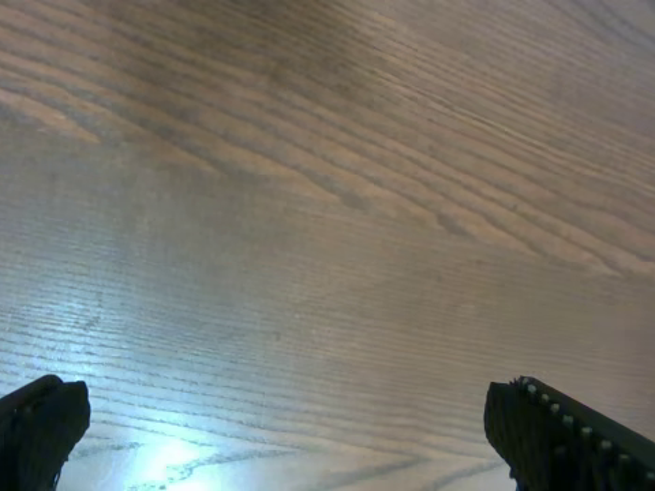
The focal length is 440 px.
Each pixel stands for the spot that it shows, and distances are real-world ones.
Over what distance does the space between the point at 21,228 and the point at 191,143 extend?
0.364 feet

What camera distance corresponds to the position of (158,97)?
26.3cm

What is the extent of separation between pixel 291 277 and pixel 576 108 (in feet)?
0.93

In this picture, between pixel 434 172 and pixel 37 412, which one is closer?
pixel 37 412

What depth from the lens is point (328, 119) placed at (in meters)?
0.31

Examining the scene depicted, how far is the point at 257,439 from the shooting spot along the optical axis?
30.8 centimetres

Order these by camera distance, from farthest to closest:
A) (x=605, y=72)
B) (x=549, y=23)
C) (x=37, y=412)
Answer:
(x=605, y=72), (x=549, y=23), (x=37, y=412)

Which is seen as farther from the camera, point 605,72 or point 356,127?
point 605,72

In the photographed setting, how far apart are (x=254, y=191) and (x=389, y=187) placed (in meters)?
0.10

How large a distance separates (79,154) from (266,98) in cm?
12.1

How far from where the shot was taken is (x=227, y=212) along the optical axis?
285mm

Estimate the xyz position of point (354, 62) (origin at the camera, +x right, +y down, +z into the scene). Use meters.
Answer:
(0.018, -0.127, 0.309)

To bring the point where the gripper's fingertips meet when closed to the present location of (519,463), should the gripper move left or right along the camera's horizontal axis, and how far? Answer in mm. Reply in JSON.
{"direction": "right", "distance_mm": 48}

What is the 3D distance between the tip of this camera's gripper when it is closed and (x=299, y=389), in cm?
23.2

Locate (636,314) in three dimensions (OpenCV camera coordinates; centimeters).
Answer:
(28.9, 6.5, 44.0)

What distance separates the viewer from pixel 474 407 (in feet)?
1.24

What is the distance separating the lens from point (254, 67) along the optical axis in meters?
0.28

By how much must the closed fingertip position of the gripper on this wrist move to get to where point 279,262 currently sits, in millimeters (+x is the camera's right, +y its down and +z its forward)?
(-25, -22, 207)

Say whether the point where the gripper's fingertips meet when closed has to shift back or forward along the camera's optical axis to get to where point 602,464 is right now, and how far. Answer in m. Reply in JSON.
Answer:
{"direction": "back", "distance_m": 0.023}

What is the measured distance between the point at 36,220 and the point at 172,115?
0.10m

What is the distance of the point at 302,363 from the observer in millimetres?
315

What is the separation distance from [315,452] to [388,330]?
0.342 feet

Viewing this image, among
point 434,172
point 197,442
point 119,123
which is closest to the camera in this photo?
point 119,123

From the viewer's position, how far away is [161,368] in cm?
27.8

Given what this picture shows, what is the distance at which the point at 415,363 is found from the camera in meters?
0.35

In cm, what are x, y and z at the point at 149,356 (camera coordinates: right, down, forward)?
(-11.4, 7.1, 27.5)

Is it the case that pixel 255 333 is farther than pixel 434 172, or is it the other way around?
pixel 434 172
